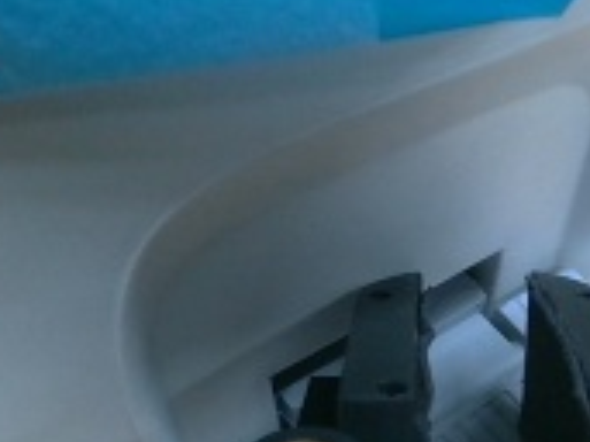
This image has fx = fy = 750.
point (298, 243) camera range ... 7.2 cm
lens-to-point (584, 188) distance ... 9.7 cm
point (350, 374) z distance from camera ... 7.5 cm
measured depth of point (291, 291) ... 7.6 cm
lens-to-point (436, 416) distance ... 9.9 cm
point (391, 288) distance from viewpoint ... 8.6 cm
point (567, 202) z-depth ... 9.8 cm
